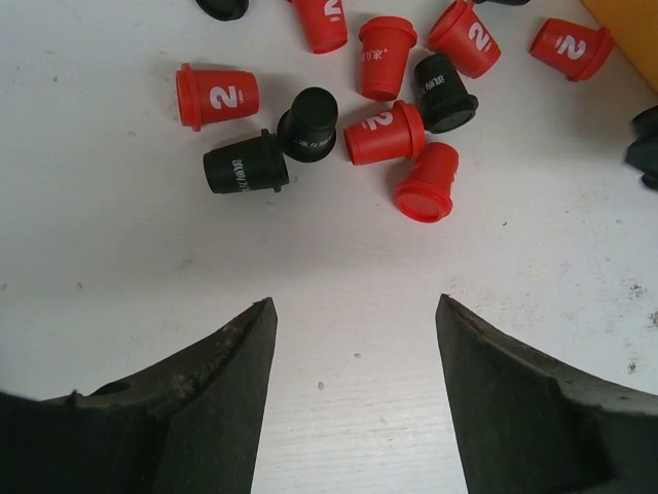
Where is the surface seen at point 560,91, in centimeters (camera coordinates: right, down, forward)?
(17.0, -11.6, 29.3)

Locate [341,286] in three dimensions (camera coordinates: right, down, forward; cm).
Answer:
(0.8, 2.4, 25.5)

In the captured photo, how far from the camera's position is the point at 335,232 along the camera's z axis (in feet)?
0.84

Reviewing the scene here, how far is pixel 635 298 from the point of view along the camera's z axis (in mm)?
295

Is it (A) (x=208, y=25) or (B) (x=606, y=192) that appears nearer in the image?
(A) (x=208, y=25)

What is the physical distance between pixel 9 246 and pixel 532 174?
0.33 m

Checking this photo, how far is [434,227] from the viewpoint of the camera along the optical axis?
26.9cm

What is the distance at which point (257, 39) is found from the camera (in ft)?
0.83

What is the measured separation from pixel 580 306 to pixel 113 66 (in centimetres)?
34.7

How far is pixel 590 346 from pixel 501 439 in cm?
25.3

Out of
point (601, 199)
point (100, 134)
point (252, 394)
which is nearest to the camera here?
point (252, 394)

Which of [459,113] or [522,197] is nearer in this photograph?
[459,113]

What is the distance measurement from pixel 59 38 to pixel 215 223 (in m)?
0.14

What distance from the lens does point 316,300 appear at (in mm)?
252

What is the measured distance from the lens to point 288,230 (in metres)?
0.25

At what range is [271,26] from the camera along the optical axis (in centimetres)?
25.7

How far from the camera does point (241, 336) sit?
10.7 cm

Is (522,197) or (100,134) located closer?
(100,134)

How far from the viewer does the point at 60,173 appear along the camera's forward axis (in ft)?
0.75

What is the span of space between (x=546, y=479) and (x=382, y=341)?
19.2 cm

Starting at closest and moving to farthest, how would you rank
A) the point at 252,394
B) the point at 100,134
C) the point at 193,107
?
the point at 252,394, the point at 193,107, the point at 100,134

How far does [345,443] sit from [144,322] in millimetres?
143

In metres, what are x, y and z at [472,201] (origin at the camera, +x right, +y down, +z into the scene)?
(0.098, -0.033, 0.275)
